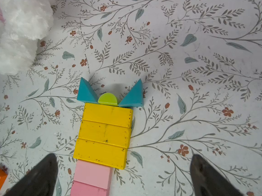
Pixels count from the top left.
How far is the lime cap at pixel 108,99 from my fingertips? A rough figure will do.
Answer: 0.17 m
